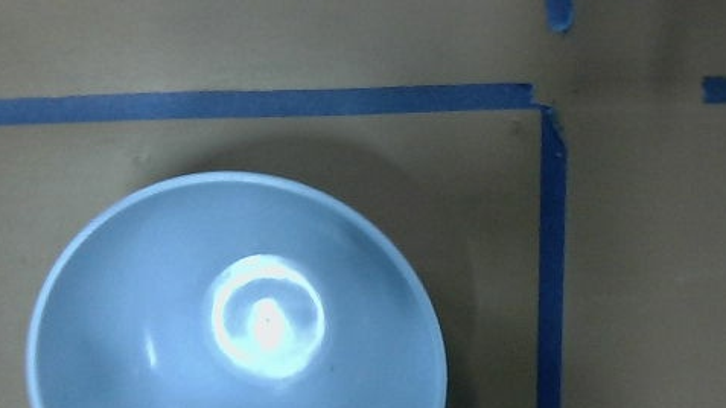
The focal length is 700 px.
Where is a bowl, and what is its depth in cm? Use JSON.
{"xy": [229, 321], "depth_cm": 27.8}
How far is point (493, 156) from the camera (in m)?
0.27
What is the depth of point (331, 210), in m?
0.24
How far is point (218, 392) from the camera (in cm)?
28.1
